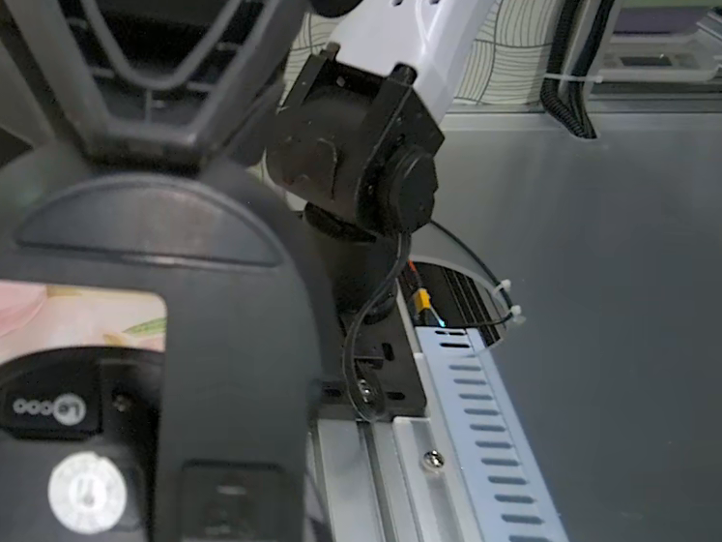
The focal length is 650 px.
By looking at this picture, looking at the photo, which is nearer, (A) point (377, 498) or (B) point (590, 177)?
(A) point (377, 498)

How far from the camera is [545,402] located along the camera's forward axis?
435 millimetres

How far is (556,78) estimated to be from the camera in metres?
0.739

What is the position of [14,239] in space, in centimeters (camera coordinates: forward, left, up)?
(7.3, 4.2, 0.4)

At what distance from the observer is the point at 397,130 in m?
0.360

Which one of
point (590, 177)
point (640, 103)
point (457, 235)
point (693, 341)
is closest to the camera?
point (693, 341)

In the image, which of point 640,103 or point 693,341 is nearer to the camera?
point 693,341

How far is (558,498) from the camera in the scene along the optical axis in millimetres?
381

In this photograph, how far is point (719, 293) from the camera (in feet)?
1.790

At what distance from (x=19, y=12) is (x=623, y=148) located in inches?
26.29

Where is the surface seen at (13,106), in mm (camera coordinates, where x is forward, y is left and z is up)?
(112, 65, 30)

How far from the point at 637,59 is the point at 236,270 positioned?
846mm

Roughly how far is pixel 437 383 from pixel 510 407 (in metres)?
0.040

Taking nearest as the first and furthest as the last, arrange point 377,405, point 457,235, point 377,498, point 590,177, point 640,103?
point 377,498 → point 377,405 → point 457,235 → point 590,177 → point 640,103

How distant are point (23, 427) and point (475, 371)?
1.263 feet

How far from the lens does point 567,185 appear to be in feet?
2.108

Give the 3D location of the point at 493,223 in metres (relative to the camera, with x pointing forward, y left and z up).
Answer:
(0.579, -0.092, 0.034)

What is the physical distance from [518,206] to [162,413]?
55.0 centimetres

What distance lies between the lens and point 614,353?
1.570 feet

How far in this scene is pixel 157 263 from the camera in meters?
0.077

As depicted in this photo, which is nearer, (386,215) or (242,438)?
(242,438)

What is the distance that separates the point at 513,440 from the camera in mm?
406

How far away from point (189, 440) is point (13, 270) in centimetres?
3.0
